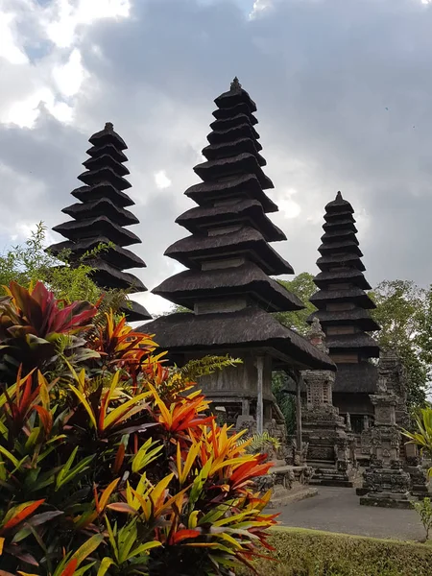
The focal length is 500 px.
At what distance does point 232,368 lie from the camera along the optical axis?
51.5 ft

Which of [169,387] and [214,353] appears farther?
[214,353]

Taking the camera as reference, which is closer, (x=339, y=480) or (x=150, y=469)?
(x=150, y=469)

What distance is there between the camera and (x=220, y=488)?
240cm

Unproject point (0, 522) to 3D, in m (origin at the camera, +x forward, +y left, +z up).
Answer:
(1.88, 0.81, -0.88)

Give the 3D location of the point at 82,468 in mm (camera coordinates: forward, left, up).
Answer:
(2082, 555, -747)

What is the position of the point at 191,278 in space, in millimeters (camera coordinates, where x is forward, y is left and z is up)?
(16969, 828, 308)

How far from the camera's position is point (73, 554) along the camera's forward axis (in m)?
1.93

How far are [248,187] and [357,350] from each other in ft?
48.7

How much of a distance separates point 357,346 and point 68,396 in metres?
27.2

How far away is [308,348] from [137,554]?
14.1m

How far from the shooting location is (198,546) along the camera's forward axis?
2223 mm

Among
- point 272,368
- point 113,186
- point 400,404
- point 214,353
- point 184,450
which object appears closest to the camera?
point 184,450

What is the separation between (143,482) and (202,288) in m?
14.0

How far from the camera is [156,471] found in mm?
2480

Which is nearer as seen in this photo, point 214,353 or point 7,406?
point 7,406

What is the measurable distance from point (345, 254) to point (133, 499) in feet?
100.0

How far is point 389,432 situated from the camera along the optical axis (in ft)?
47.1

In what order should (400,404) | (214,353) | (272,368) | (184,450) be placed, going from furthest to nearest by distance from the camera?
1. (400,404)
2. (272,368)
3. (214,353)
4. (184,450)

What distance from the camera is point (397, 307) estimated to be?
3703 cm

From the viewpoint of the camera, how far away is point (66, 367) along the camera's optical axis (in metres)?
2.50

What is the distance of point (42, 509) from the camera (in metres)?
2.03

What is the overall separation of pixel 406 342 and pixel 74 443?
36.3m
